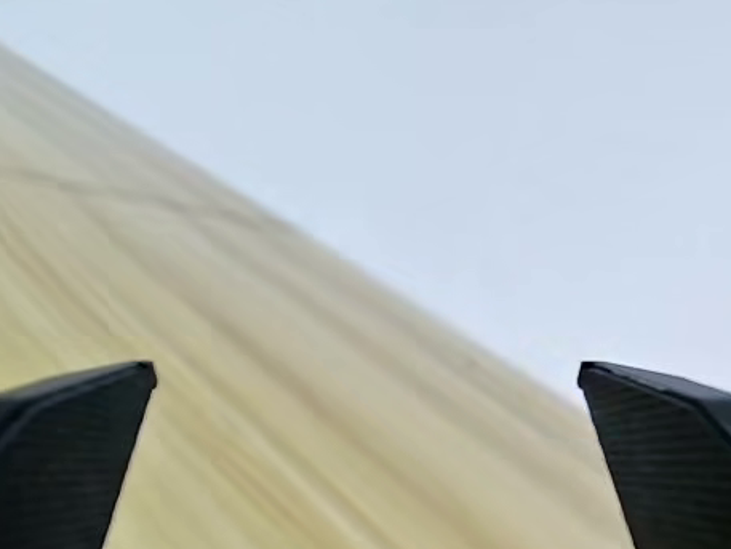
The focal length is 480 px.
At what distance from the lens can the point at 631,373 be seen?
0.087 metres

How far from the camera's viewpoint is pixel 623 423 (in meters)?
0.085

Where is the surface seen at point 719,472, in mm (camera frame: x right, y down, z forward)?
(45, 25, 62)

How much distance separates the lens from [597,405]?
9.4cm

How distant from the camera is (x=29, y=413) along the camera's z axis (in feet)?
0.190

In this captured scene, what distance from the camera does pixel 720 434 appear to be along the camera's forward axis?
63 mm

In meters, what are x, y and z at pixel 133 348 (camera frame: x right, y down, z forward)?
(-0.145, 0.045, 0.290)

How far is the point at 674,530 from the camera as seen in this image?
70 millimetres

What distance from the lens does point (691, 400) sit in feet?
0.226

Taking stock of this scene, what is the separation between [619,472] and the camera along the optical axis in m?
0.086

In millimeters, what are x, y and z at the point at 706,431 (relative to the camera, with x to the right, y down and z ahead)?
(44, 21, 65)

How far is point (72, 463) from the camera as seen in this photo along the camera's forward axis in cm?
6.5
